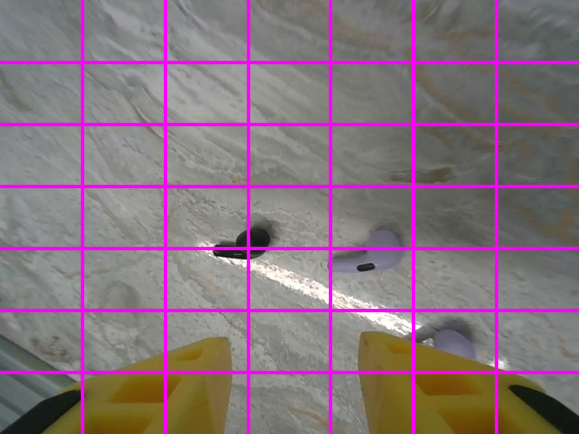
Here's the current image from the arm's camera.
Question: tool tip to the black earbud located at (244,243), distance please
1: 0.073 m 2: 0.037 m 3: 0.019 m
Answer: 1: 0.073 m

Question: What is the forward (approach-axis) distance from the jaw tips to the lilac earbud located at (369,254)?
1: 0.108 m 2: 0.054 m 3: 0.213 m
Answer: 2: 0.054 m

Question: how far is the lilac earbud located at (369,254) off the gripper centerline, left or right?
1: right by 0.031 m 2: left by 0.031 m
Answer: 1: right by 0.031 m

